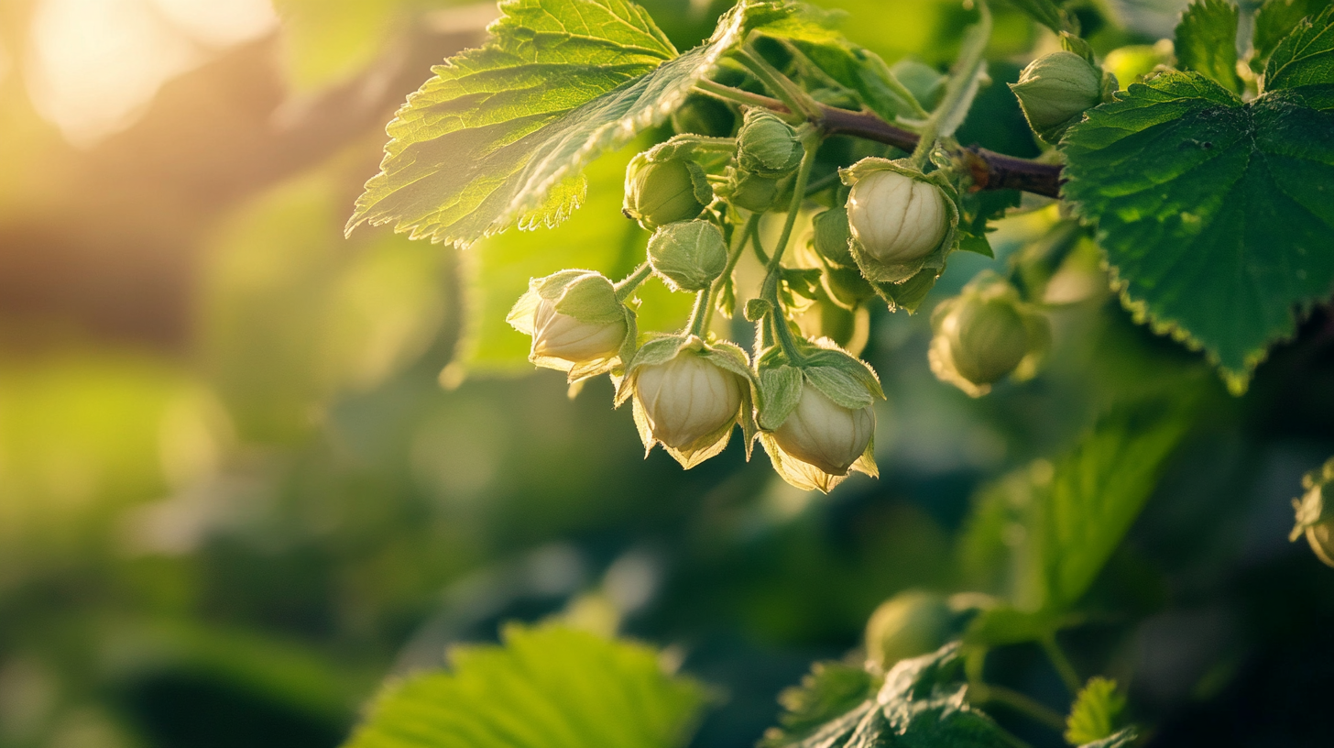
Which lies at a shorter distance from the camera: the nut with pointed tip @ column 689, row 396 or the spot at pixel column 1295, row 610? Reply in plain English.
The nut with pointed tip @ column 689, row 396 is nearer the lens.

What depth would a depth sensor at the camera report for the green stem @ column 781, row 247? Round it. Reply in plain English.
It's roughly 9 inches from the lens.

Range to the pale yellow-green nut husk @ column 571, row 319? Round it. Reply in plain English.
Looks like 9 inches.

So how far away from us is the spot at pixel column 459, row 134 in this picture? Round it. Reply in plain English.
That's 8 inches.

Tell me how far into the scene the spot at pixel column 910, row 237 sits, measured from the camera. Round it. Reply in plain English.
Depth: 8 inches.

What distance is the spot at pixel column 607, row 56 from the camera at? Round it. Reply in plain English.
About 9 inches.

